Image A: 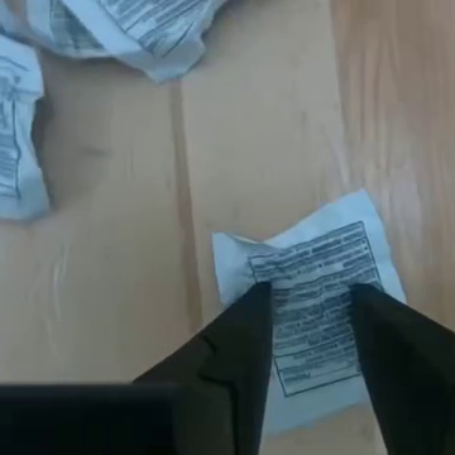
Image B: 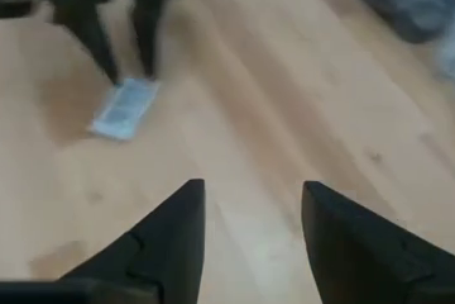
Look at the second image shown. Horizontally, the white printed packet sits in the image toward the left.
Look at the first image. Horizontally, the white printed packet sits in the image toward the right.
